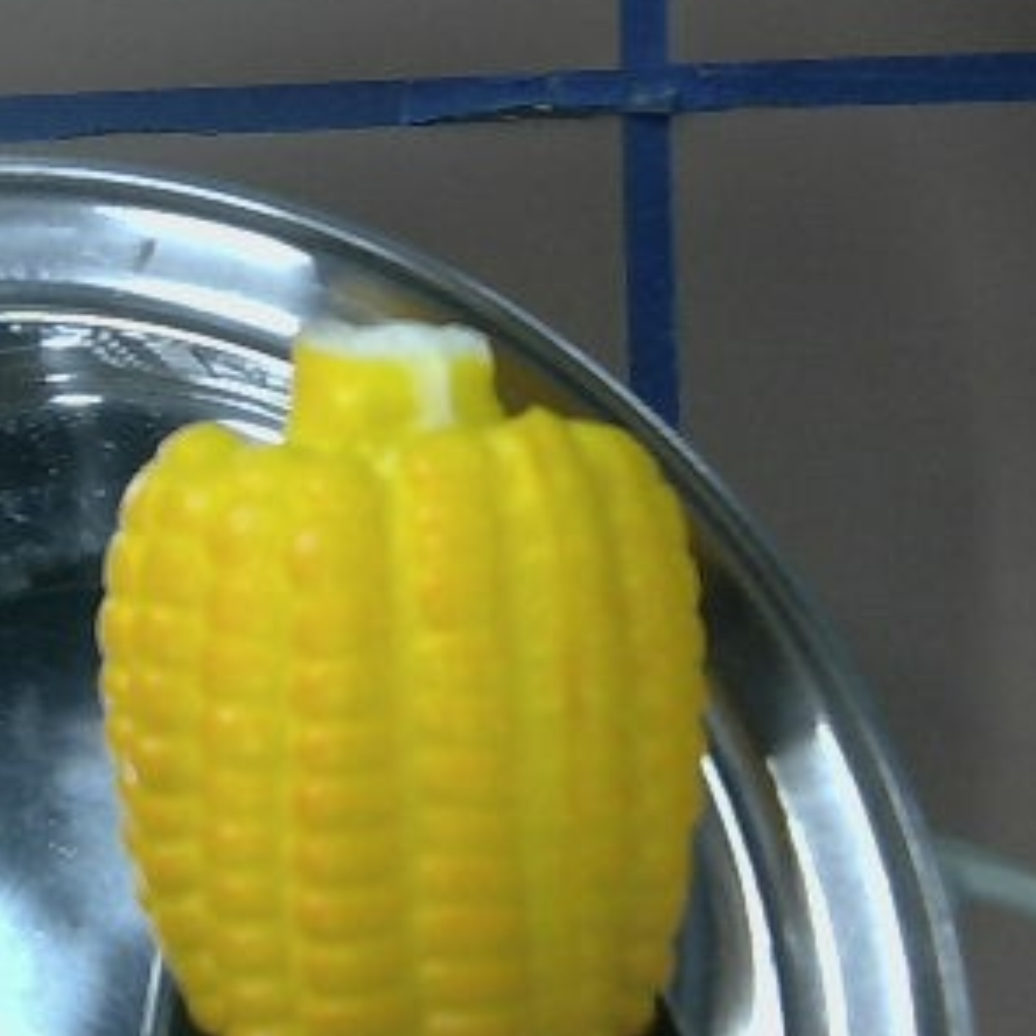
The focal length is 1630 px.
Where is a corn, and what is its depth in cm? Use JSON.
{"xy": [400, 635], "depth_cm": 11.9}
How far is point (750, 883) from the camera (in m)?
0.211
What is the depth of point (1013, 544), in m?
0.326
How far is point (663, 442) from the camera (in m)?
0.199
